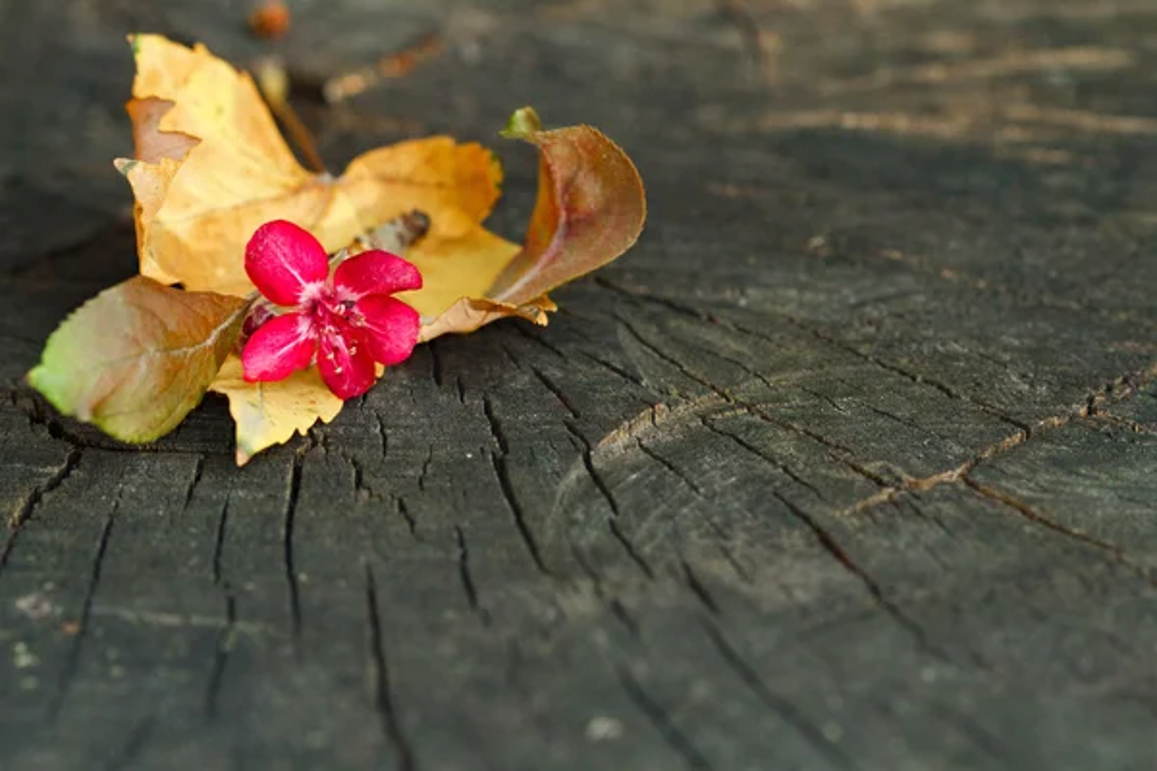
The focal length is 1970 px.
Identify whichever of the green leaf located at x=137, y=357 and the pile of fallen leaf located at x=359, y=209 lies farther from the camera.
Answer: pile of fallen leaf
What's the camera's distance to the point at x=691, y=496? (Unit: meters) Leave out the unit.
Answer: 0.382
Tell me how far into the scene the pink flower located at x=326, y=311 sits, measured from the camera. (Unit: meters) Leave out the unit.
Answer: 0.412
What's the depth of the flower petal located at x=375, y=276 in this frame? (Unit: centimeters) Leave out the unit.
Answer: 41.3
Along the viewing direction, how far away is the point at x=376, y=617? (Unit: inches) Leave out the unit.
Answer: 14.0
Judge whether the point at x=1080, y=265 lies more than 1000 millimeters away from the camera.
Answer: No.
